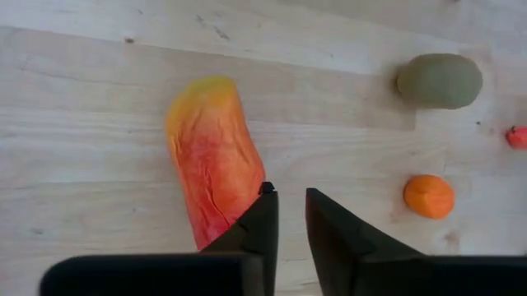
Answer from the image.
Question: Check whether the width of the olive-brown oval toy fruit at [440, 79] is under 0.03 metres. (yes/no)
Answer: no

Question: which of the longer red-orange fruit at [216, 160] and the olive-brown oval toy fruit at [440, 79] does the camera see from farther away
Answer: olive-brown oval toy fruit

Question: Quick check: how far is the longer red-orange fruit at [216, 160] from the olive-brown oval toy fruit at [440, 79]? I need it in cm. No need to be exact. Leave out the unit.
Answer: 20

